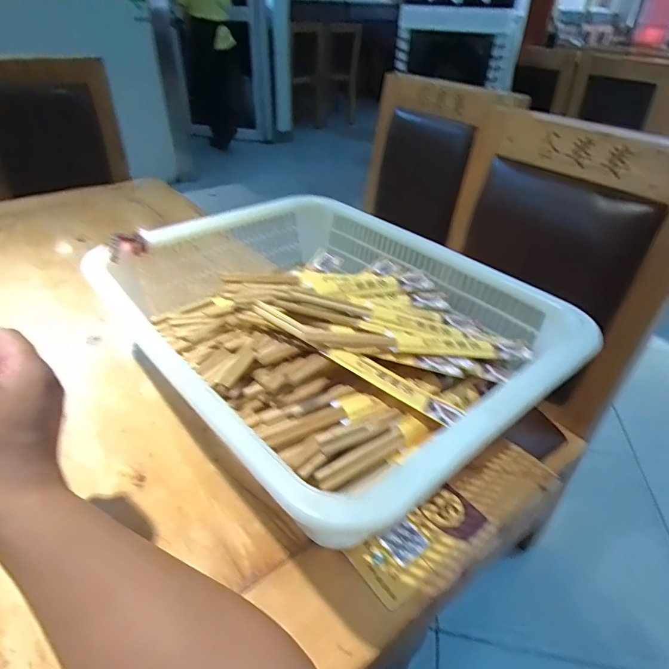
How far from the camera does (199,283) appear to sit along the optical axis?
601mm

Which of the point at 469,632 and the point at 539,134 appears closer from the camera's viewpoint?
the point at 539,134

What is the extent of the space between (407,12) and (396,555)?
2.361 meters

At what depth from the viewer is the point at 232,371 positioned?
1.442 feet

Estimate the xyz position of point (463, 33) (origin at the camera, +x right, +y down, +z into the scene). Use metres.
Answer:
(0.589, -1.372, 2.032)

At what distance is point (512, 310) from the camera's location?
0.479 m

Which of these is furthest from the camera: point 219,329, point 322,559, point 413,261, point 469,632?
point 469,632

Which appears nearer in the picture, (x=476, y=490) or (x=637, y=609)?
(x=476, y=490)

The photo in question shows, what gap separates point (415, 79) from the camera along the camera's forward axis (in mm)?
1182

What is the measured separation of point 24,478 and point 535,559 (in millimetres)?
1221

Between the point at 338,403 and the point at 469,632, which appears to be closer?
the point at 338,403

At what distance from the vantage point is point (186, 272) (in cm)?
58.1

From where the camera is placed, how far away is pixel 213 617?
242 millimetres

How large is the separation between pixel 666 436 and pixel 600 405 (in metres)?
0.983

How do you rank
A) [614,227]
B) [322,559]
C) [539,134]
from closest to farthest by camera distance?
[322,559] < [614,227] < [539,134]

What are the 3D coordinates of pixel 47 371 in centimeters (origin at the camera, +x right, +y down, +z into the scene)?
(-18.3, 2.4, 28.5)

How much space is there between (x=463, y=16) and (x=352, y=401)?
7.219ft

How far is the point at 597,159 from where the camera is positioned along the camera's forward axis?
721 millimetres

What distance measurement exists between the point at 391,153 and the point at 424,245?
810mm

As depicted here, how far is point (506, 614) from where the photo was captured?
106.1cm

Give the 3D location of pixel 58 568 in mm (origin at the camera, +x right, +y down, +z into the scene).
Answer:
(-146, 124, 236)

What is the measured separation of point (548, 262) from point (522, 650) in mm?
886

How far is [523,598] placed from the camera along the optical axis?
1.084 m
